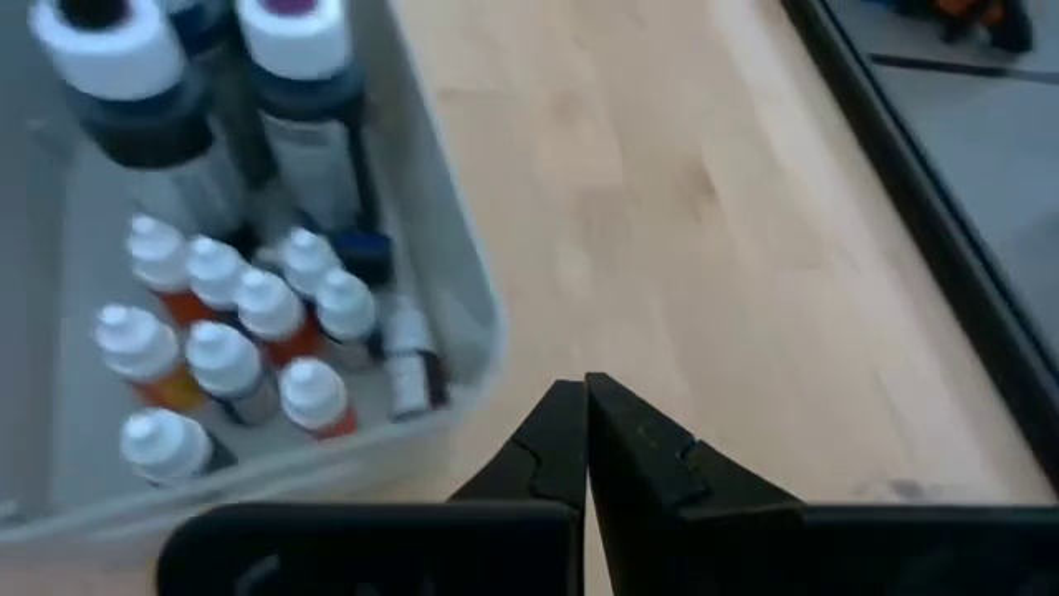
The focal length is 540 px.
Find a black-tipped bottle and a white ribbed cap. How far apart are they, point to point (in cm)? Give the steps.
Black-tipped bottle: at (138, 98), depth: about 14.3 cm
White ribbed cap: at (310, 381), depth: about 15.0 cm
Offset in the image plane: about 8.9 cm
Depth offset = 15.0 - 14.3 = 0.7 cm
Distance = sqrt(offset in the image plane^2 + depth offset^2) = sqrt(8.9^2 + 0.7^2) = 8.9 cm
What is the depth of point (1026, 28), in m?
2.082
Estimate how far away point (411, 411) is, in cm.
17.5
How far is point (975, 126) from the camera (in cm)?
190.0
